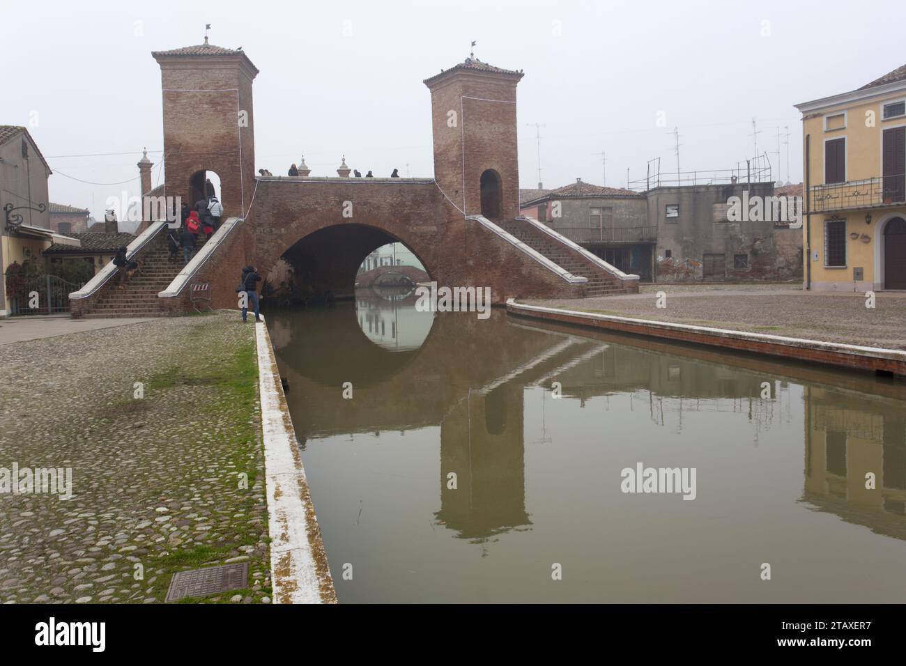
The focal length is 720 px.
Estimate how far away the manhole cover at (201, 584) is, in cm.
275.0
